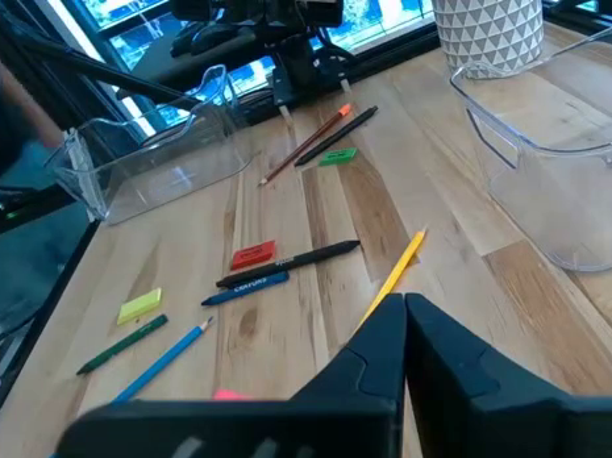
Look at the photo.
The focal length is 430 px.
Q1. Checking: how far is the yellow pencil at <409, 250> from my camera right now? I need it in mm.
A1. about 360mm

Q2. Is the gripper lined up with the yellow pencil at <409, 250> to within 38mm?
A2. no

Q3. 400mm forward along the gripper axis — would that still leave it short of the black pen at <342, 248>?
A3. no

Q4. Determine the left-right offset of the black pen at <342, 248> from the fingertips. I need it in mm.
A4. 33mm to the left

